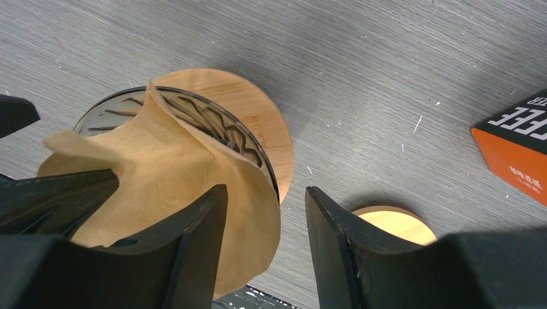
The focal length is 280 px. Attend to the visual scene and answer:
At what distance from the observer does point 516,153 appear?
21.0cm

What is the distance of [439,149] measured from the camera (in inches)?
10.77

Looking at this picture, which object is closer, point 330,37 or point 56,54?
point 330,37

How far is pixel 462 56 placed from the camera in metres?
0.245

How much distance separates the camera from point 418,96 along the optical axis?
0.260 meters

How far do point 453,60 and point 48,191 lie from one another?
30.3 centimetres

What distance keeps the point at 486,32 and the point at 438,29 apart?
1.53 inches

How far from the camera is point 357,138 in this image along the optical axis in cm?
27.9

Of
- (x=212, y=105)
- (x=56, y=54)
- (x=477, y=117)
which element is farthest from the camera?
(x=56, y=54)

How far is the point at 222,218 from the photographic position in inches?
5.30

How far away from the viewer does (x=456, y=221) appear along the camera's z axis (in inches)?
11.65

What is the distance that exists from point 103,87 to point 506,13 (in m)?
0.381

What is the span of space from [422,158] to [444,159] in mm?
21

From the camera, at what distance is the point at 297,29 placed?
0.830ft

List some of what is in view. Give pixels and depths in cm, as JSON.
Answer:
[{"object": "coffee filter", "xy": [161, 167], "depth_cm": 14.8}]

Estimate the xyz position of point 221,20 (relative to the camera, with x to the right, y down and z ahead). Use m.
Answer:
(-0.045, -0.128, 0.258)

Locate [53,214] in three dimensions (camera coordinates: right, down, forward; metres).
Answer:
(-0.091, 0.023, 0.116)
